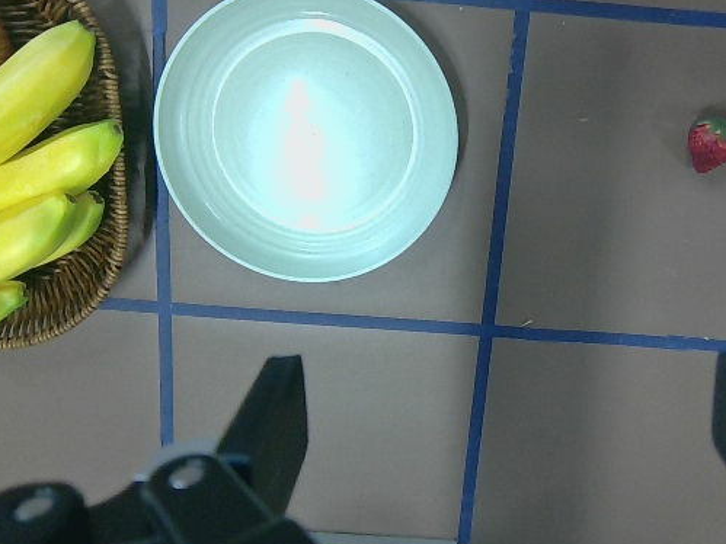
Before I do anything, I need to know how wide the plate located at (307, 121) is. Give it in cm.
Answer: Around 19.7 centimeters, I'd say.
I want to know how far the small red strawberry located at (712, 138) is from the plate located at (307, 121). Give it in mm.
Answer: Best guess: 270 millimeters.
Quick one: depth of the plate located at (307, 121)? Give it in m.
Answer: Its depth is about 0.459 meters.
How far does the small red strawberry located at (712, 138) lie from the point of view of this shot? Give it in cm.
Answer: I'd say 44.9 centimeters.
